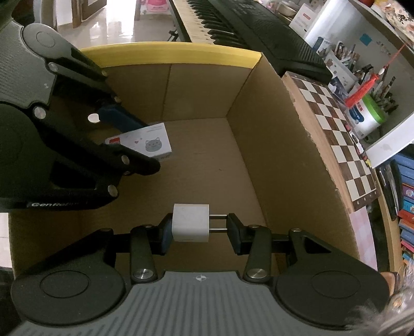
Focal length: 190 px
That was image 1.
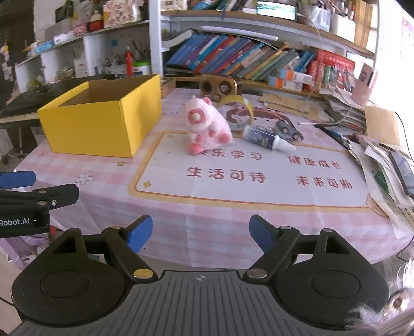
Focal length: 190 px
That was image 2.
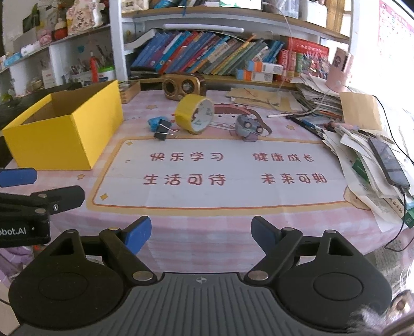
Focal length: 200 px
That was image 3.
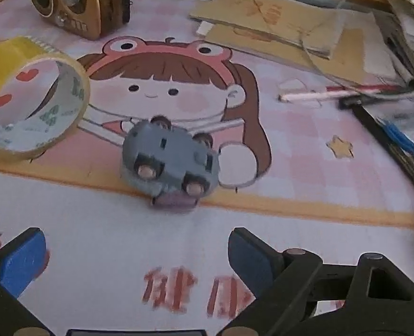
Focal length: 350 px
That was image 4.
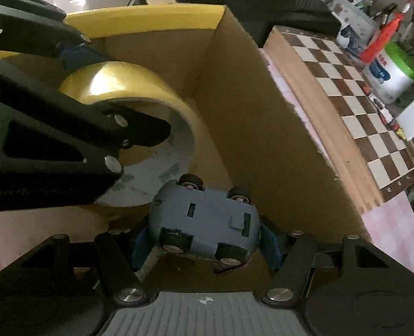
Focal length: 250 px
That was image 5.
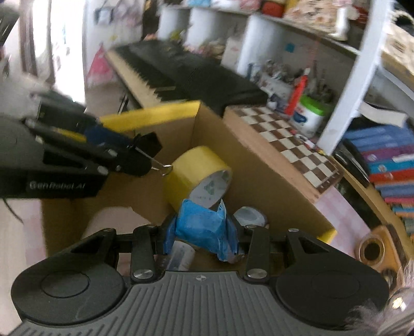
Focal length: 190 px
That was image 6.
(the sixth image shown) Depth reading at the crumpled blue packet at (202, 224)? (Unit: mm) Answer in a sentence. In camera coordinates, the crumpled blue packet at (202, 224) has a depth of 129 mm.
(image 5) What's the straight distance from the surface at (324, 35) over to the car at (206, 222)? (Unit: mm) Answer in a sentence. As the crow flies, the surface at (324, 35) to the car at (206, 222) is 407 mm.
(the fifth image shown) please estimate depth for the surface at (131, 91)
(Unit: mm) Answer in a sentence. The estimated depth of the surface at (131, 91) from the camera is 107 mm.
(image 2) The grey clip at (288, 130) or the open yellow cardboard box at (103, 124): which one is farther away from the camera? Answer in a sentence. Of the grey clip at (288, 130) and the open yellow cardboard box at (103, 124), the one with the larger depth is the grey clip.
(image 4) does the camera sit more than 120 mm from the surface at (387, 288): no
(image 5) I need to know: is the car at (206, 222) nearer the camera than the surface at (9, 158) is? no
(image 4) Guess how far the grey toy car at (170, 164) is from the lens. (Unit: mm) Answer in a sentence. In camera coordinates, the grey toy car at (170, 164) has a depth of 199 mm.
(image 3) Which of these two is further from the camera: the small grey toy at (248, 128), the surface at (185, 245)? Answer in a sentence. Of the small grey toy at (248, 128) and the surface at (185, 245), the one sitting further away is the small grey toy at (248, 128).
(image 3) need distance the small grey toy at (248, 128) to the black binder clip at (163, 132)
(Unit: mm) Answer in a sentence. The vector from the small grey toy at (248, 128) to the black binder clip at (163, 132) has a length of 175 mm.
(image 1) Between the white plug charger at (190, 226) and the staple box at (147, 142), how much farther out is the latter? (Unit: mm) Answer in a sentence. The difference in camera distance, the staple box at (147, 142) minus the white plug charger at (190, 226), is 22 mm.
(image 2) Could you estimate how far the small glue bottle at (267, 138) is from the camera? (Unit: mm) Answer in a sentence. The distance between the camera and the small glue bottle at (267, 138) comes out to 376 mm.
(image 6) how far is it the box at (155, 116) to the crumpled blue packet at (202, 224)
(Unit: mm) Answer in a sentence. Going straight from the box at (155, 116) to the crumpled blue packet at (202, 224) covers 159 mm.
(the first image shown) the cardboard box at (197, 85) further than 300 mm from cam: no
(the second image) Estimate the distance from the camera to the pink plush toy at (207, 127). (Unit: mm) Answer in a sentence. The estimated depth of the pink plush toy at (207, 127) from the camera is 326 mm.
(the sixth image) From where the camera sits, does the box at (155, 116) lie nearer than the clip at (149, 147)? no
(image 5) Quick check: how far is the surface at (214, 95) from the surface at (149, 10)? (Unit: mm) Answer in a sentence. The surface at (214, 95) and the surface at (149, 10) are 96 mm apart.
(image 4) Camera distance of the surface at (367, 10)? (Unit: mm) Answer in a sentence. The surface at (367, 10) lies at roughly 465 mm from the camera.
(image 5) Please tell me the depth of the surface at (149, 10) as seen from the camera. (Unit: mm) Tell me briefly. The camera depth at the surface at (149, 10) is 154 mm.
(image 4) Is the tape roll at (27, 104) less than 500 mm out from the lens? yes
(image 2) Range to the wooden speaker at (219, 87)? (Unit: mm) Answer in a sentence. The distance between the lens and the wooden speaker at (219, 87) is 560 mm.
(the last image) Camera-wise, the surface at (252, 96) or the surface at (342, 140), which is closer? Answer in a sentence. Comparing how far the surface at (252, 96) and the surface at (342, 140) are from the camera, the nearer is the surface at (342, 140).
